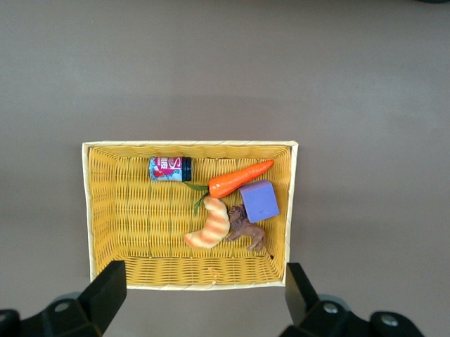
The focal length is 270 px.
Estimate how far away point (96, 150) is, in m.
0.50
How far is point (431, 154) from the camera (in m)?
0.59
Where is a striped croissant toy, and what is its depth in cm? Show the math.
Location: (216, 228)
Endpoints: (199, 247), (222, 203)
Apparent span = sqrt((222 - 199)^2 + (247 - 203)^2) = 50 px
Actual span: about 10.2 cm
Distance = focal length * actual span / apparent span = 270 * 10.2 / 50 = 55.1 cm
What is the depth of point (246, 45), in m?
0.53
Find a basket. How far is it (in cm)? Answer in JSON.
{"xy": [139, 217], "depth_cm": 56.8}
